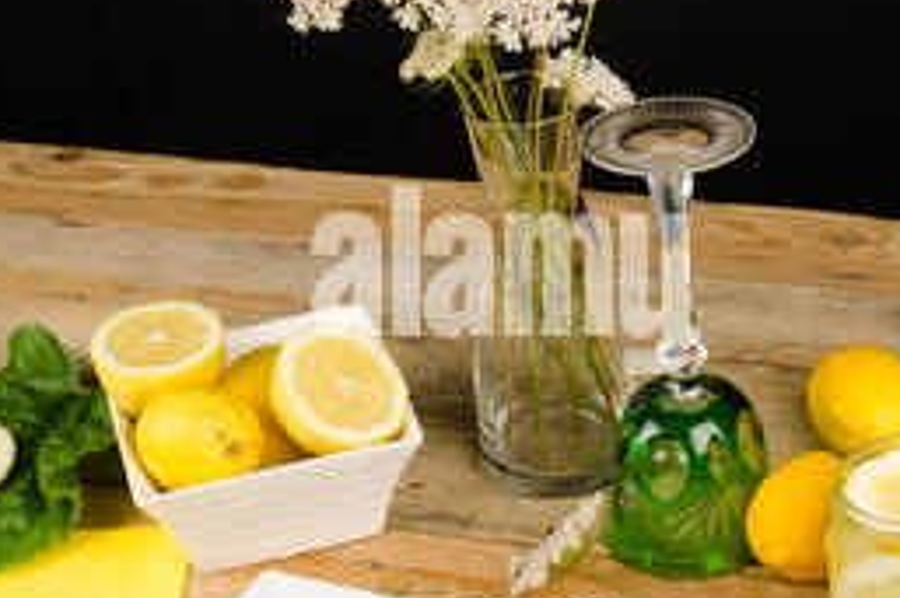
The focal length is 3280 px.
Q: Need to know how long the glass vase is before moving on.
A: 0.20 m
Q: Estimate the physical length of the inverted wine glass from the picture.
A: 0.22 m
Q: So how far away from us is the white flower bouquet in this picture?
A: 1.57 m
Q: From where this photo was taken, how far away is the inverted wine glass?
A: 1.54 m
